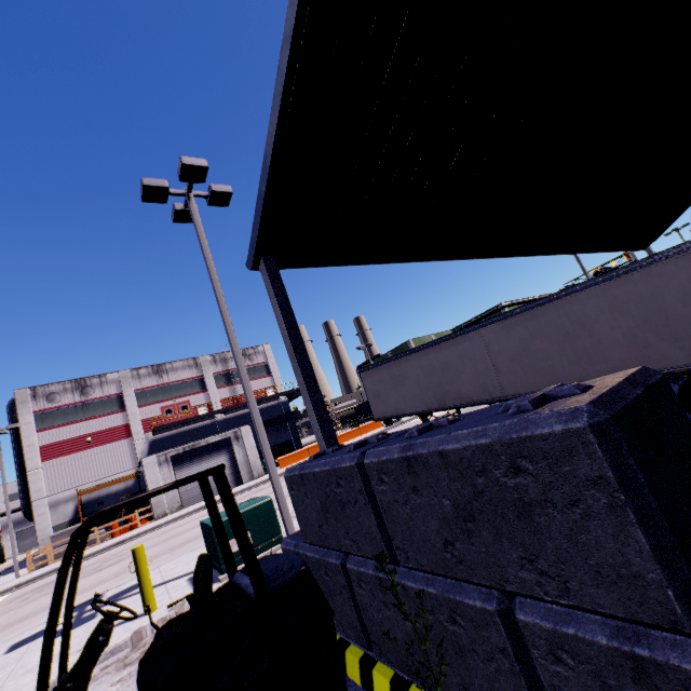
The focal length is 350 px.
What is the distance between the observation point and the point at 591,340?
9469 mm

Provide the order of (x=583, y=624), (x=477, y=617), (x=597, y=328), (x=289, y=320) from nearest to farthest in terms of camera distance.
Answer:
(x=583, y=624) → (x=477, y=617) → (x=289, y=320) → (x=597, y=328)

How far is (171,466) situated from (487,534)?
31753mm

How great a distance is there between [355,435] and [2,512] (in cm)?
8562

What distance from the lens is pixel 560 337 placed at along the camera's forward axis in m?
10.1

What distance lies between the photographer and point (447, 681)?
2609mm

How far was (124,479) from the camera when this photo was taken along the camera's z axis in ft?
103

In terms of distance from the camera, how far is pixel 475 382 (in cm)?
1266

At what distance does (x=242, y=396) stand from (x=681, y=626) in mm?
42701

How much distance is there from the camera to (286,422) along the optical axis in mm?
43062

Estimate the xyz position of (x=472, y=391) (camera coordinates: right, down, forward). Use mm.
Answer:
(4713, 1705, 12836)

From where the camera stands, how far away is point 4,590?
738 inches

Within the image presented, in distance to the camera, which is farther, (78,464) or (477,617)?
(78,464)

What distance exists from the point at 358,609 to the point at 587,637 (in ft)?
8.38

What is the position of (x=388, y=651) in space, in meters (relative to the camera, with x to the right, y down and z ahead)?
(0.40, 2.86, 3.22)

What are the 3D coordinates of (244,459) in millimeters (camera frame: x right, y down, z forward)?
(-9204, 10385, 31500)

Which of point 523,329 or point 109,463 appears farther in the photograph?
point 109,463

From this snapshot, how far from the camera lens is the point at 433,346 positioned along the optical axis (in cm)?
1395

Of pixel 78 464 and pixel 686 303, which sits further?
pixel 78 464

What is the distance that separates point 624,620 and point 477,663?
1.22 metres

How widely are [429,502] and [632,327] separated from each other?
925 cm

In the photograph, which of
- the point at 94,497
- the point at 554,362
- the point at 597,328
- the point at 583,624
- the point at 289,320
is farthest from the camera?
the point at 94,497

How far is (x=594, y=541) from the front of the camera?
1.59 metres
